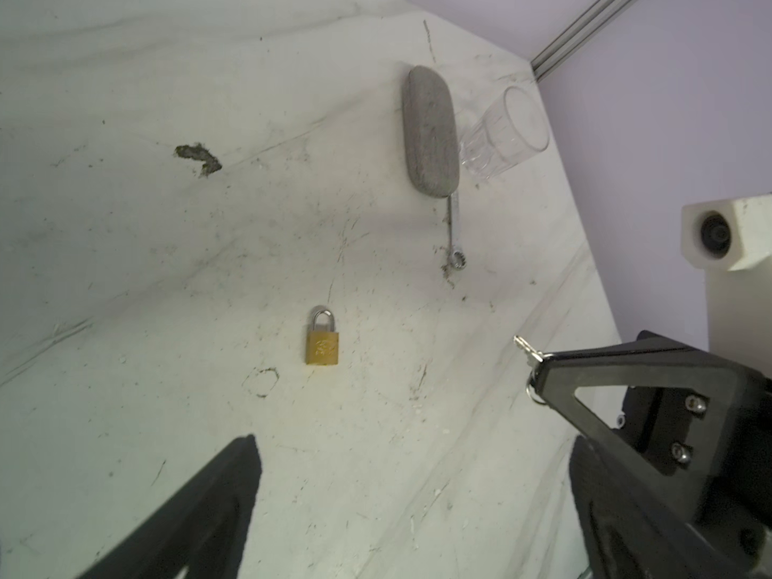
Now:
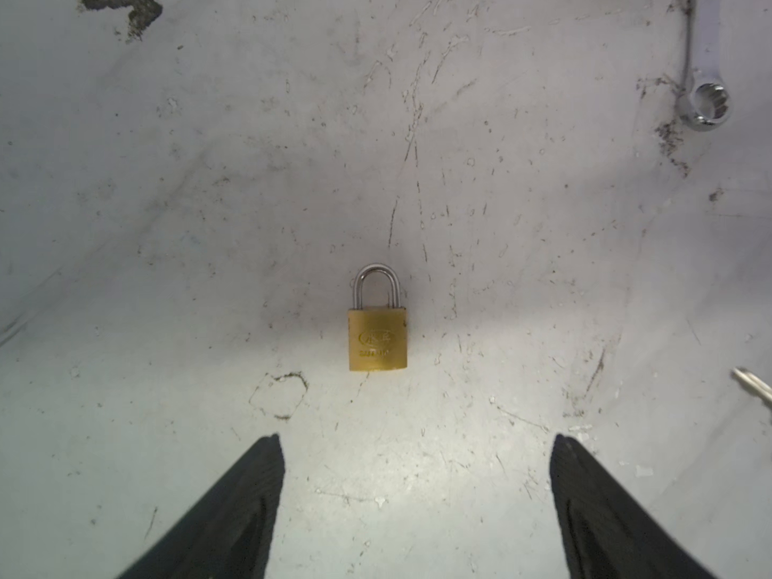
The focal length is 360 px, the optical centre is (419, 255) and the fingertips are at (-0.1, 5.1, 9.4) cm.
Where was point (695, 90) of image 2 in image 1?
[454, 253]
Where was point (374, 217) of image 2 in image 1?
[321, 287]
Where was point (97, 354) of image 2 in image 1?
[142, 348]
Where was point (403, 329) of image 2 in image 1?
[336, 343]
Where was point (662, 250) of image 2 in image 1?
[446, 320]
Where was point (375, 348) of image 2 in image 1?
[323, 351]
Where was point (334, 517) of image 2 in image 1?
[287, 463]
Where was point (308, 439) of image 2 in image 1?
[276, 410]
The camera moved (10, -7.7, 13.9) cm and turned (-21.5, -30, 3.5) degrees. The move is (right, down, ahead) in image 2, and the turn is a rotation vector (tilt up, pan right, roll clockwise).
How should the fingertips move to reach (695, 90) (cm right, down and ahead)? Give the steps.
In image 1: (454, 253)
Lens distortion: small, but non-square pixels can throw off triangulation
Depth by eye ≈ 17.1 cm
Right of the camera ≈ 13.1 cm
Down from the camera ≈ -7.3 cm
From the fingertips = (right, down, depth) - fingertips = (13.1, -7.3, 17.1) - (-0.1, 5.1, 9.4) = (13.2, -12.4, 7.7) cm
Between the fingers? no
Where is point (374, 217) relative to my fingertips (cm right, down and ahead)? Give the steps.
In image 1: (321, 287)
Lens distortion: small
Corrected for the turn = (321, 287) rotated by (21.5, 30, -3.5) degrees = (514, 146)
Disparity in x = 514 - 374 = 140 px
Pixels from centre = 514 - 419 = 95 px
Depth = (focal length × move right - pixels from centre × move ahead) / disparity = (360 × 10 - 95 × 13.9) / 140 = (3600 - 1320.5) / 140 = 2279.5 / 140 = 16.3 cm
Right of the camera = (x - centre x) × depth / focal length = (374 - 419) × 16.3 / 360 = -2.0 cm
Down from the camera = (y - centre y) × depth / focal length = (217 - 255) × 16.3 / 360 = -1.7 cm
From the fingertips = (right, down, depth) - fingertips = (-2.0, -1.7, 16.3) - (-0.1, 5.1, 9.4) = (-1.9, -6.8, 6.9) cm
Between the fingers? no
